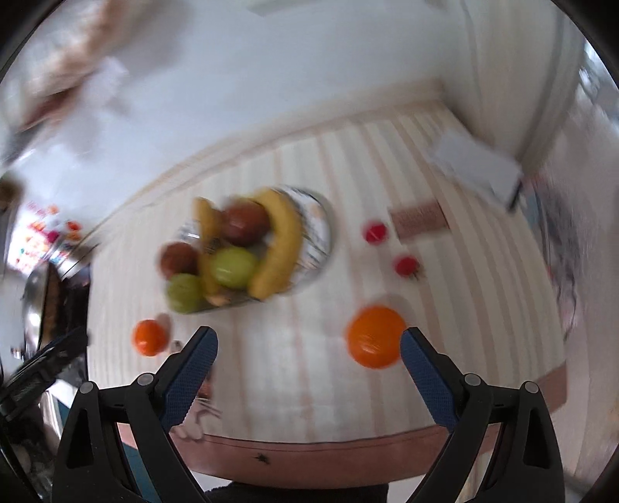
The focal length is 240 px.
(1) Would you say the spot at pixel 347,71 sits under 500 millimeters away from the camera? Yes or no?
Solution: Yes
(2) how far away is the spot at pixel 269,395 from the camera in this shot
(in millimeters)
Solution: Approximately 266 millimeters
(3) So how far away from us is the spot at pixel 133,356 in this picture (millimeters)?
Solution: Approximately 348 millimeters
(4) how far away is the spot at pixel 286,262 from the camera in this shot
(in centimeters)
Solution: Approximately 27.4 centimeters
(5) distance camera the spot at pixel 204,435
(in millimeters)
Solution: Approximately 264 millimeters
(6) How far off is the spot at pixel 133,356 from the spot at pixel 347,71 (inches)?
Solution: Approximately 25.2 inches
